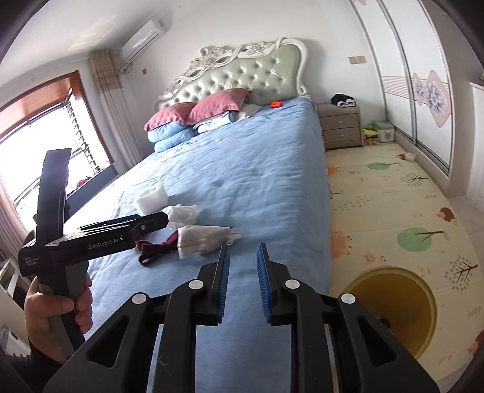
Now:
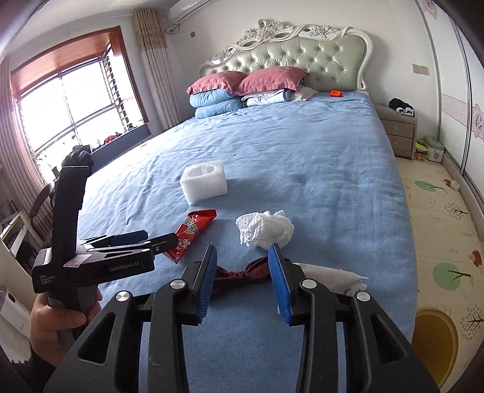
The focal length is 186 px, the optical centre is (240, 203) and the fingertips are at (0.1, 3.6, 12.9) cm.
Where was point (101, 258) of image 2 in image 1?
[81, 235]
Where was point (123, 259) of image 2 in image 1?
[102, 236]
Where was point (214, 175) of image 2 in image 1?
[155, 192]
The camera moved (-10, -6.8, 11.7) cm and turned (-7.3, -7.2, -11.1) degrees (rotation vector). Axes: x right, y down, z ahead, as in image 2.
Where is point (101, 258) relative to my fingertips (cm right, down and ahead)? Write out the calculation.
Same point in image 1: (81, 235)
Lens distortion: too large to triangulate
Estimated depth ≈ 11.6 cm
Right of the camera ≈ -11.4 cm
Down from the camera ≈ 4.5 cm
Offset = (right, down, depth) - fingertips = (-11.4, 4.5, 11.6) - (0.1, 3.6, 12.9) = (-11.5, 0.9, -1.3) cm
Would the fingertips close on that exact spot? no
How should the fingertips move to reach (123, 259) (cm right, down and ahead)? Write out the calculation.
Same point in image 1: (102, 236)
Lens distortion: too large to triangulate
Estimated depth ≈ 12.6 cm
Right of the camera ≈ -9.7 cm
Down from the camera ≈ 4.6 cm
Offset = (right, down, depth) - fingertips = (-9.7, 4.6, 12.6) - (0.1, 3.6, 12.9) = (-9.8, 1.0, -0.3) cm
Would the fingertips close on that exact spot? no
